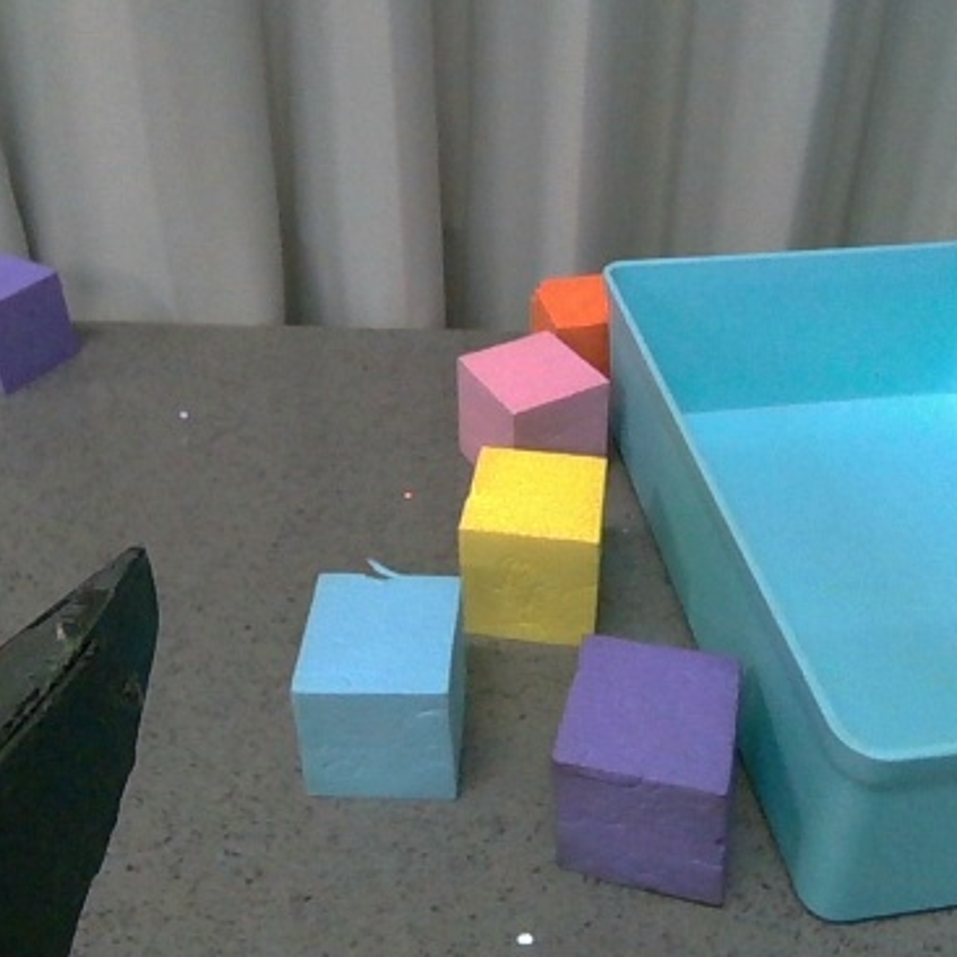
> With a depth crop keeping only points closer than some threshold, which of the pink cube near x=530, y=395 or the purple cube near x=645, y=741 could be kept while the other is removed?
The purple cube.
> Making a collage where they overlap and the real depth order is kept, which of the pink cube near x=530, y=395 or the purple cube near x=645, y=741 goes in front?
The purple cube.
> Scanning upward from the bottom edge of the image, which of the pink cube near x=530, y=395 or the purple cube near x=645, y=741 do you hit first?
The purple cube.
